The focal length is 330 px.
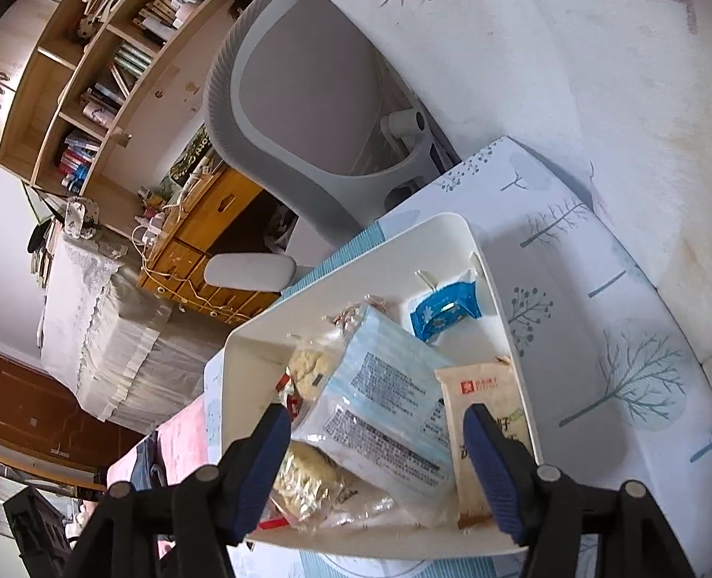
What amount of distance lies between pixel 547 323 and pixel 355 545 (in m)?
0.245

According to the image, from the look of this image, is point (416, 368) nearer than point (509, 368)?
No

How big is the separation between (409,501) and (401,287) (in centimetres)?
20.3

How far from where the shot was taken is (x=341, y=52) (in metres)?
0.405

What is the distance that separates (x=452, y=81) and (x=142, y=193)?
1.649 metres

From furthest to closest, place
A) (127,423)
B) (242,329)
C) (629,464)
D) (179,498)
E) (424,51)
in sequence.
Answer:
(127,423)
(242,329)
(424,51)
(629,464)
(179,498)

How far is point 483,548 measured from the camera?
13.5cm

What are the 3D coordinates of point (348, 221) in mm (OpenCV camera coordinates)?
(-12, -107, 507)

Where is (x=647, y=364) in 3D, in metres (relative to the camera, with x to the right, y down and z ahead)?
(0.226, 0.051, 0.171)

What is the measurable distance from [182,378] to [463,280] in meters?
1.747

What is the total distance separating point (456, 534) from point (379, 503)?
74 mm

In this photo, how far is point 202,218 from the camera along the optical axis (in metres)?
1.063

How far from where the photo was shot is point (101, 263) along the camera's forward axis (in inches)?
45.84

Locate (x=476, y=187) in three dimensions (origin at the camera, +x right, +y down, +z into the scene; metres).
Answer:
(0.139, -0.123, 0.351)

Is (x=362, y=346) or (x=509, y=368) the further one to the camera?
(x=362, y=346)

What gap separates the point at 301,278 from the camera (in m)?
0.513

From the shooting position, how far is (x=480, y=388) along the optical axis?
0.700ft

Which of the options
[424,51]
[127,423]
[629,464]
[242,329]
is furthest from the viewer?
[127,423]

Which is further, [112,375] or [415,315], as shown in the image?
[112,375]

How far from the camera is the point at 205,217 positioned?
106.3 cm

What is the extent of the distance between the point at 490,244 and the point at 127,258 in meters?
1.560

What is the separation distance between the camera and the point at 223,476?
0.230 ft

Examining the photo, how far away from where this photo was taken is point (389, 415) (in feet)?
0.744
